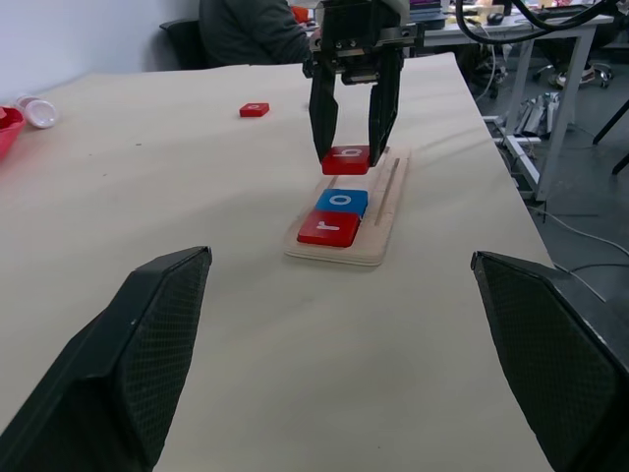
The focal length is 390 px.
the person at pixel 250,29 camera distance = 91.1 centimeters
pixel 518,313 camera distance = 8.1 centimeters
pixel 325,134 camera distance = 26.3 centimeters
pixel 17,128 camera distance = 43.5 centimeters
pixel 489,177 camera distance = 31.0 centimeters
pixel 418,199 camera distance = 28.6 centimeters
